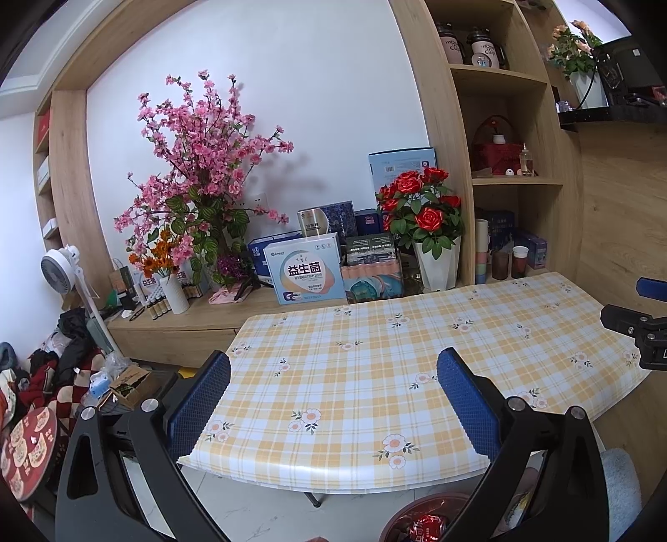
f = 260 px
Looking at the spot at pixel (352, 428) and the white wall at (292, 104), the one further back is the white wall at (292, 104).
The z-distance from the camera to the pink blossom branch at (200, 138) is 806 mm.
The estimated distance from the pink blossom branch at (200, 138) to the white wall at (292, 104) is 427 mm.
